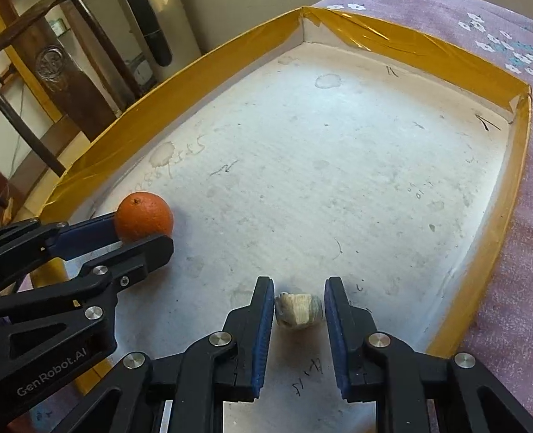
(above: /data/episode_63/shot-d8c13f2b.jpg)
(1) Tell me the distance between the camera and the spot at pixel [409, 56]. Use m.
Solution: 0.195 m
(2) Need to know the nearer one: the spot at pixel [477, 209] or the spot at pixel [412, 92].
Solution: The spot at pixel [477, 209]
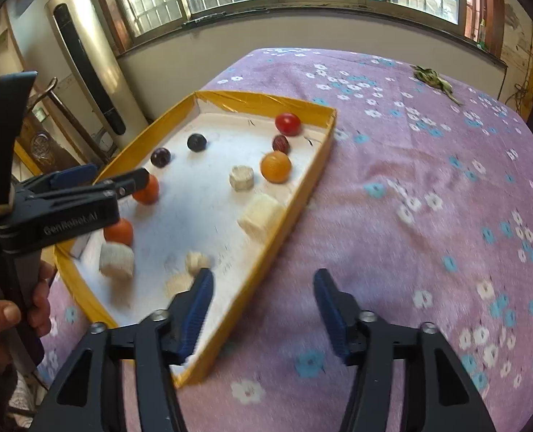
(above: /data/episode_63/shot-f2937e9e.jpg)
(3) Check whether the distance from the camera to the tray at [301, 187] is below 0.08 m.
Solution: No
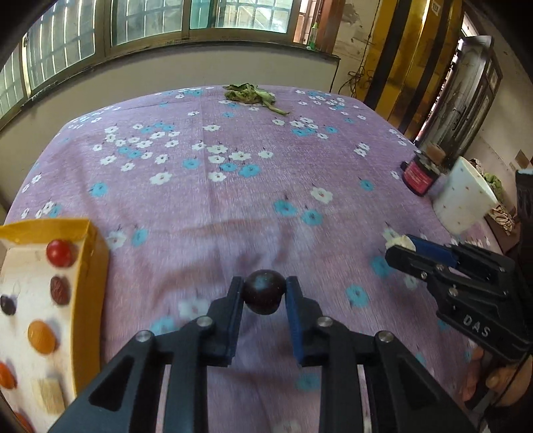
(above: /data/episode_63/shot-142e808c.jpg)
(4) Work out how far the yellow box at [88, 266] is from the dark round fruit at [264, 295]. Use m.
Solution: 0.134 m
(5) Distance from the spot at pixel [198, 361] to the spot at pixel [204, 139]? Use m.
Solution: 0.278 m
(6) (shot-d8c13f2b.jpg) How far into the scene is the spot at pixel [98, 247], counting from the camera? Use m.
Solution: 0.151 m
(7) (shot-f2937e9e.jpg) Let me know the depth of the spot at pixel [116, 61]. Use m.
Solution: 1.119 m
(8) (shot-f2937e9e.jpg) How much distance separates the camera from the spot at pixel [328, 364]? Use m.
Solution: 0.133 m
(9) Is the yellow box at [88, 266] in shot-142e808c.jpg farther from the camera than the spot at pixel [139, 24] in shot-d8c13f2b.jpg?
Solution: No
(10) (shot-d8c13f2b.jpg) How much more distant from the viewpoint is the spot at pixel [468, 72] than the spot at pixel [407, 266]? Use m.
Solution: 0.034 m
